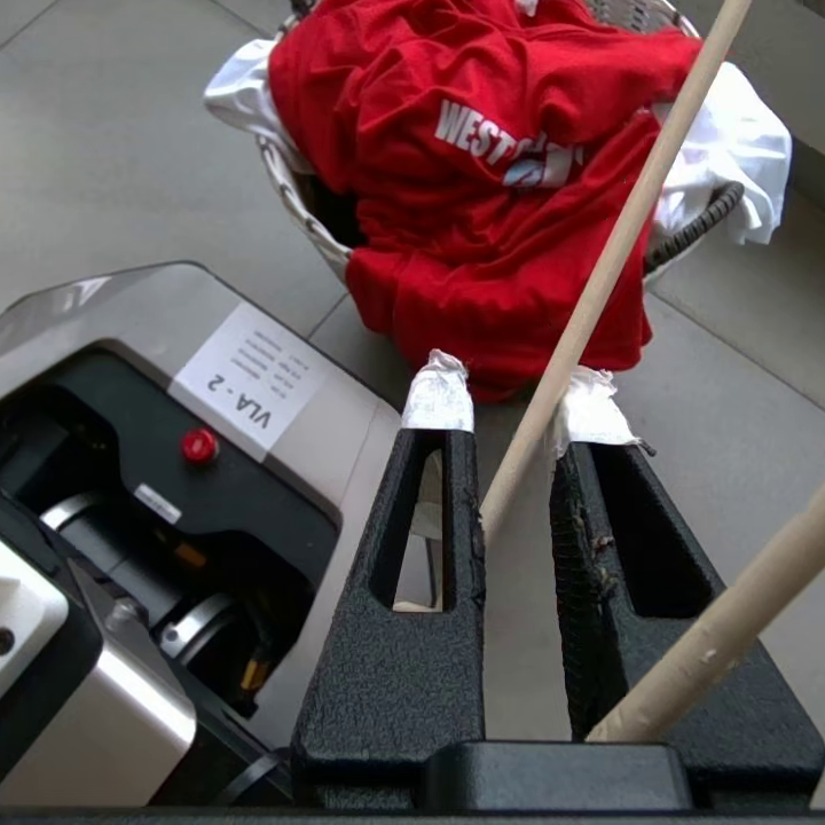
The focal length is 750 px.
Edge to edge, how wide is the white label @ x=256, y=374 in cm? Return JSON.
=> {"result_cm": 9.9}
Which one's further back, the laundry basket or the garment @ x=465, y=107? Return JSON.
=> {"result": "laundry basket"}
